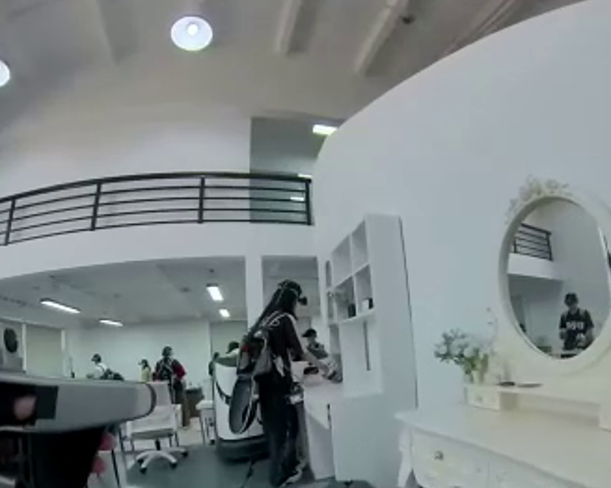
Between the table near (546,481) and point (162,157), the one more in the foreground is the table near (546,481).
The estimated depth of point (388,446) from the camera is 1.27 meters.
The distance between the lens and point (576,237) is 0.71 meters.
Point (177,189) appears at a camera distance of 3.72 meters.
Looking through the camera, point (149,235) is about 3.47 meters away.
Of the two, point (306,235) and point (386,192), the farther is point (306,235).
